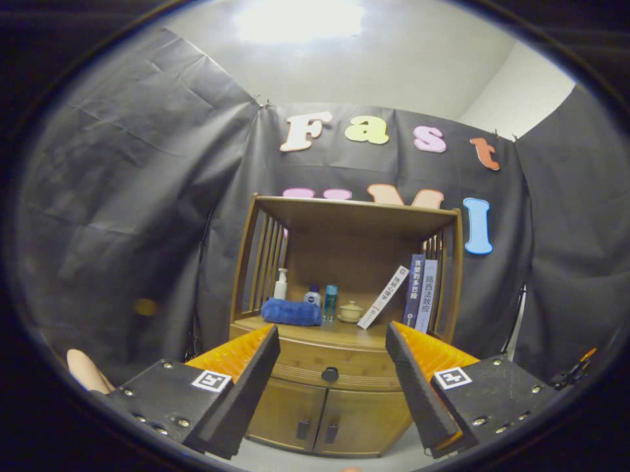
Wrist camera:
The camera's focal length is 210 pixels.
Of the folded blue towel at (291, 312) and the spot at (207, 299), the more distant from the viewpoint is the spot at (207, 299).
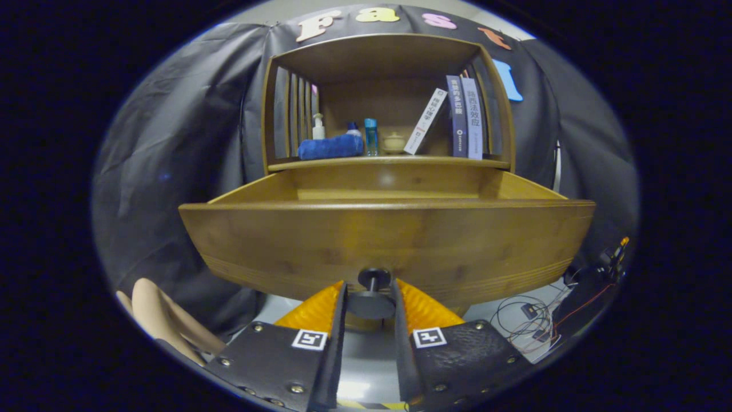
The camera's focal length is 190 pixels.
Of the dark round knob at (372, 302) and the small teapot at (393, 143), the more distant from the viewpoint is the small teapot.
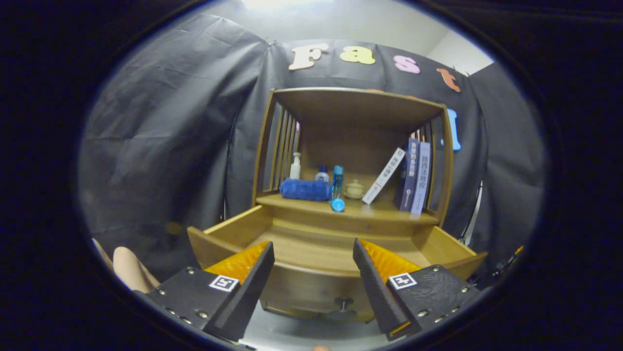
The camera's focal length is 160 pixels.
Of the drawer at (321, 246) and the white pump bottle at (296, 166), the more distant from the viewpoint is the white pump bottle.
